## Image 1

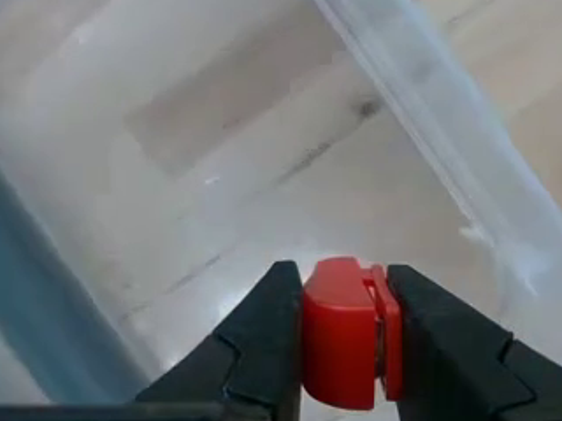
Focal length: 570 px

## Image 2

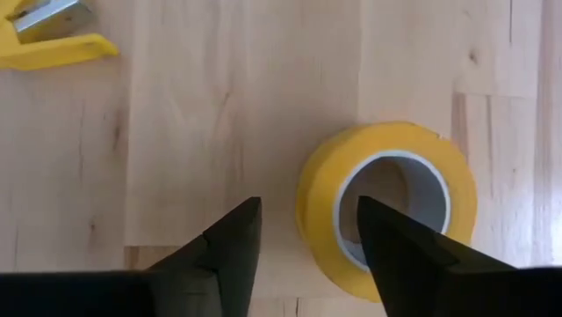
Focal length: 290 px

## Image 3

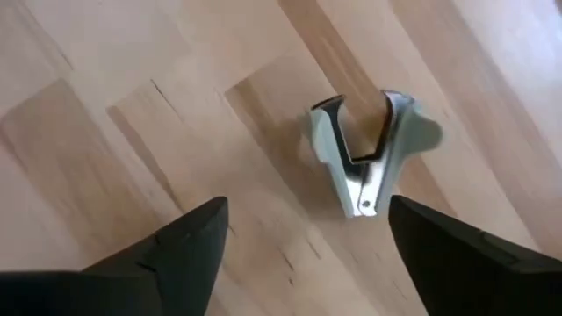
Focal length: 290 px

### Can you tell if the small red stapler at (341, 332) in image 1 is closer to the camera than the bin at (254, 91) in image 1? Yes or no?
Yes.

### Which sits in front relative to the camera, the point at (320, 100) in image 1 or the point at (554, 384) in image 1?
point at (554, 384) in image 1

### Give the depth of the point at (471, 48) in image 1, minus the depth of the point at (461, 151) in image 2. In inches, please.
1.3

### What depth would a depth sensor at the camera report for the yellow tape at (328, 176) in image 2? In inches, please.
3.7

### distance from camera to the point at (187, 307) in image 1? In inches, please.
7.5

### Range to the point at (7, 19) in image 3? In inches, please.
4.7

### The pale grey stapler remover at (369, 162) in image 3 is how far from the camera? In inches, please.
4.8

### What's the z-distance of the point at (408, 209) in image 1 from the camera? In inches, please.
6.8

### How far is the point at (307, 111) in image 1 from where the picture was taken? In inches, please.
6.8

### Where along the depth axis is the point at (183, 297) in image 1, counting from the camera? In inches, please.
7.5

